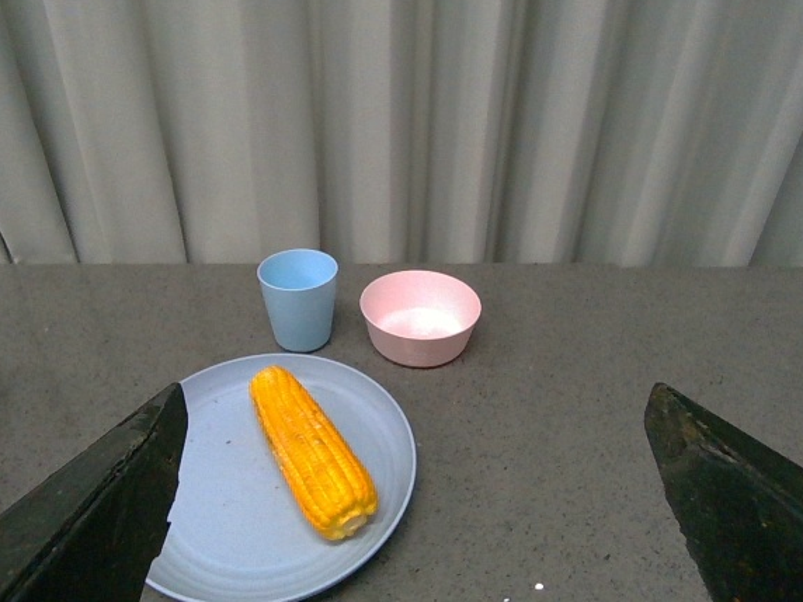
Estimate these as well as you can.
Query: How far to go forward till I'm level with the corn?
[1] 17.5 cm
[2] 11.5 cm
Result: 1
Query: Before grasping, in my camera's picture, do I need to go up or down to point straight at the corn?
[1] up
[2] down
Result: 2
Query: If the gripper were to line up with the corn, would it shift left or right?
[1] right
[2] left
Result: 2
